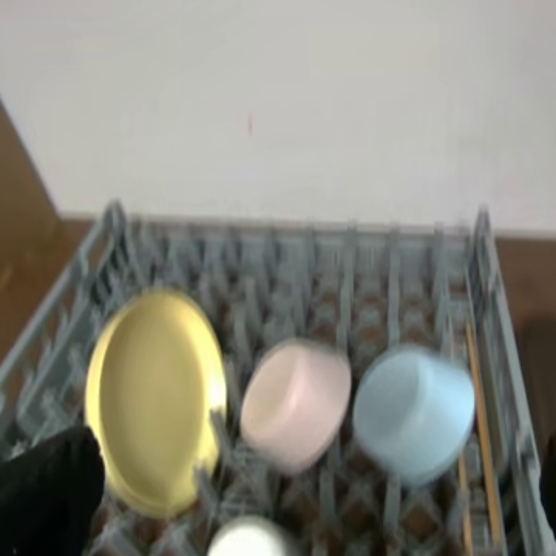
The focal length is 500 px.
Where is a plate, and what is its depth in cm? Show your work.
Location: (153, 394)
Opposite edges: (155, 291), (155, 516)
Size in the image = 516 − 291 = 225 px
Actual size ≈ 18.3 cm
Distance = focal length × actual size ÷ size in the image = 500 × 18.3 ÷ 225 = 40.7 cm
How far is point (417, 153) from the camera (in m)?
0.659
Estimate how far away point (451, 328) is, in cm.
58.3
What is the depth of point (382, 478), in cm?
47.5
